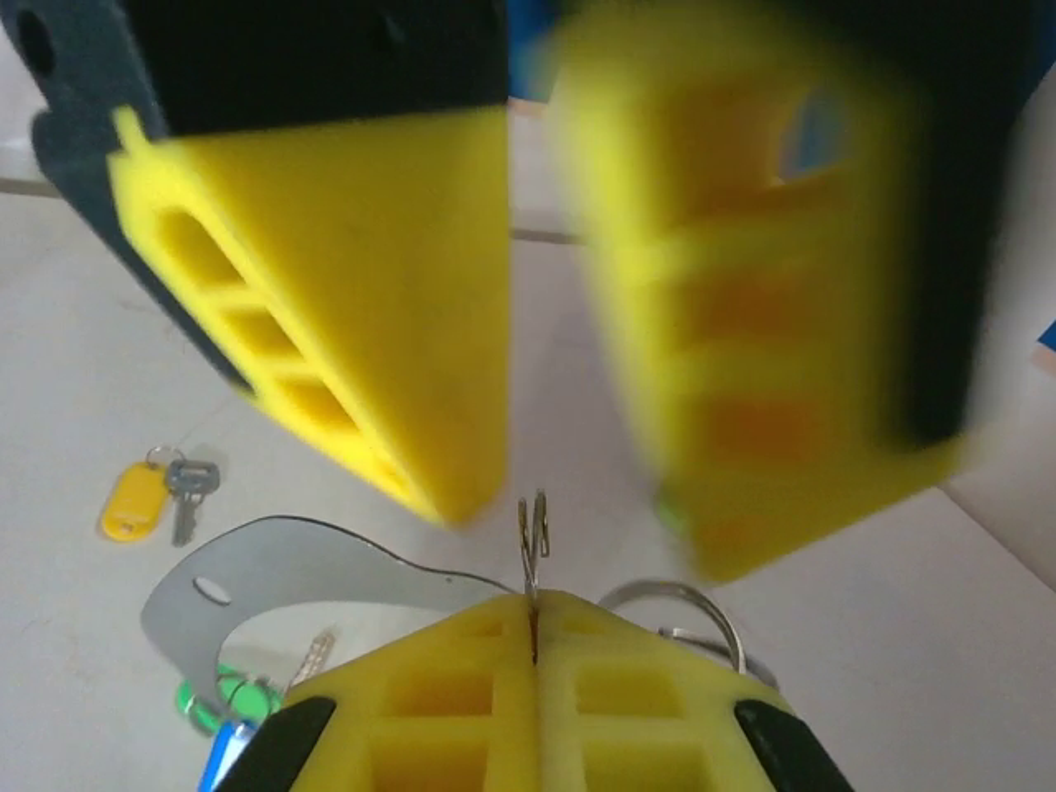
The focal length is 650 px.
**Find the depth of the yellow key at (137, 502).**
30.3cm

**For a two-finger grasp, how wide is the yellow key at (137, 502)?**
2.5cm

